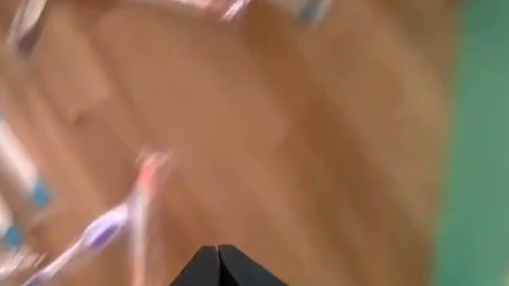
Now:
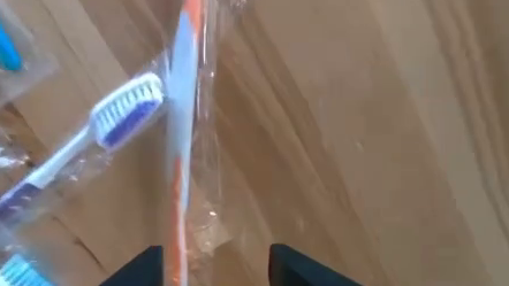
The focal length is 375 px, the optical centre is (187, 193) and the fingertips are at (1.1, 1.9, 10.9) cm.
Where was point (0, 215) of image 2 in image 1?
out of view
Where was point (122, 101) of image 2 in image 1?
[102, 223]
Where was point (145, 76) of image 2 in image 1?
[117, 209]
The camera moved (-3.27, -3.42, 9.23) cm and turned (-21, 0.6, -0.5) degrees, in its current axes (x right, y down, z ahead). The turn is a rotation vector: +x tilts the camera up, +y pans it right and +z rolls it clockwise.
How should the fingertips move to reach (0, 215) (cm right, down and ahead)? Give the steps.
Match in image 1: out of view, so can't triangulate
Depth by eye: about 15.2 cm
Right of the camera = (x - centre x) * depth / focal length = (0 - 187) * 15.2 / 375 = -7.6 cm
Down from the camera = (y - centre y) * depth / focal length = (215 - 193) * 15.2 / 375 = 0.9 cm
Offset = (right, down, depth) - fingertips = (-7.6, 0.9, 15.2) - (1.1, 1.9, 10.9) = (-8.7, -1.0, 4.3) cm
Is that point where the fingertips would close? no
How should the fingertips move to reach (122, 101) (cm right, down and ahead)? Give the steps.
Match in image 1: (102, 223)
Lens distortion: small
Without the rotation = (102, 223) rotated by (21, -0.6, 0.5) degrees = (95, 82)
Disparity in x = 95 - 122 = -27 px
Pixels from centre = 95 - 187 = -92 px
Depth = (focal length * move right - pixels from centre * move ahead) / disparity = (375 * (-3.27) - (-92) * 9.23) / (-27) = (-1226.25 - (-849.16)) / (-27) = -377.09 / (-27) = 14.0 cm
Right of the camera = (x - centre x) * depth / focal length = (122 - 187) * 14.0 / 375 = -2.4 cm
Down from the camera = (y - centre y) * depth / focal length = (101 - 193) * 14.0 / 375 = -3.4 cm
Offset = (right, down, depth) - fingertips = (-2.4, -3.4, 14.0) - (1.1, 1.9, 10.9) = (-3.5, -5.3, 3.1) cm
Is that point where the fingertips would close? no
